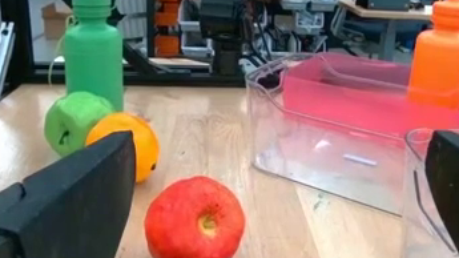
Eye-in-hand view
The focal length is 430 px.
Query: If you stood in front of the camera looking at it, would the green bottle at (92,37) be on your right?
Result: Yes
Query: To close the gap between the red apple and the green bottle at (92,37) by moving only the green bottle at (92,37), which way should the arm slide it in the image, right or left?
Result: Right
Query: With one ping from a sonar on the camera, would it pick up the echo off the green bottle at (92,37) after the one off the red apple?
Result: Yes
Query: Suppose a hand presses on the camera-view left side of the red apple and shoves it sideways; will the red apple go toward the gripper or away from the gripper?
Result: Toward the gripper
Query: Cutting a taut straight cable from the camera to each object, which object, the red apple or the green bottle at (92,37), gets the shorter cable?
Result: The red apple
